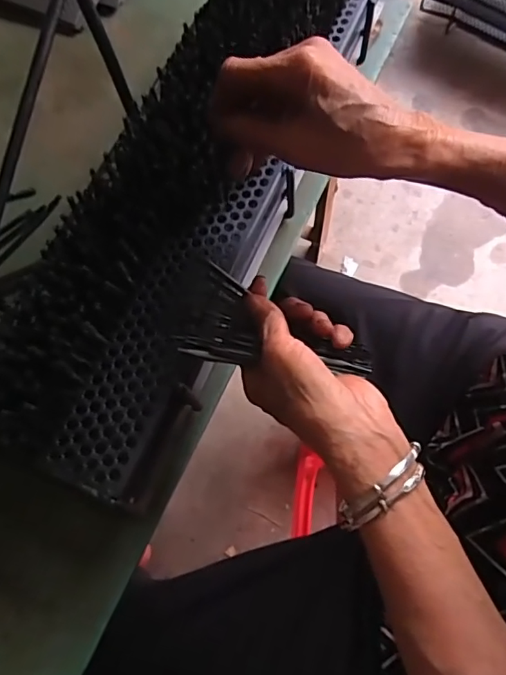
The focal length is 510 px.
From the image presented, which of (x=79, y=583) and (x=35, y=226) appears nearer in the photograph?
(x=79, y=583)

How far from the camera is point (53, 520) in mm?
422

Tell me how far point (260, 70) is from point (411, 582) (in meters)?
0.298

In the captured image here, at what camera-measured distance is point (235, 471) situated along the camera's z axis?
101.0 centimetres

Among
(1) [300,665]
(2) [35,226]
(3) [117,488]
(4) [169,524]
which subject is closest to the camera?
(3) [117,488]

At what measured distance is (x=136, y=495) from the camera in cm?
38.4

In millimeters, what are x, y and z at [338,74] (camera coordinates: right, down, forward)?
(50, -151, 288)

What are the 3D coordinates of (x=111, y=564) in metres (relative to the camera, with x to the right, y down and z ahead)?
(-0.113, 0.181, 0.411)

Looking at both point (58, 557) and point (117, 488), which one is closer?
point (117, 488)

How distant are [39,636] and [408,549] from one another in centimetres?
29.8

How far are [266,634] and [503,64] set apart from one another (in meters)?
1.534

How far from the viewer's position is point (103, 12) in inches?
24.55

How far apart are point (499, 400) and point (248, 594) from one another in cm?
30.1

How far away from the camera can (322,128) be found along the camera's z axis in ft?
0.975

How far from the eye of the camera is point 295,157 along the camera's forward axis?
0.318 m

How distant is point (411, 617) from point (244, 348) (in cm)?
18.3

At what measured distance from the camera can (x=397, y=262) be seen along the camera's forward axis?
1.175 meters

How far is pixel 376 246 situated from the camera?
45.80 inches

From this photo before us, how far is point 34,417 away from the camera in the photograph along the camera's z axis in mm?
341

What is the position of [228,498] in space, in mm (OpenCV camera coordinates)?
(-47, 314, 995)

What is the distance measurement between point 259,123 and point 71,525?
34.1 centimetres

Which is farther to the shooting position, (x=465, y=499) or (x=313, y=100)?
(x=465, y=499)

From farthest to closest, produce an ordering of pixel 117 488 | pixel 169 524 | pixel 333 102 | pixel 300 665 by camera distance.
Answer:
1. pixel 169 524
2. pixel 300 665
3. pixel 117 488
4. pixel 333 102
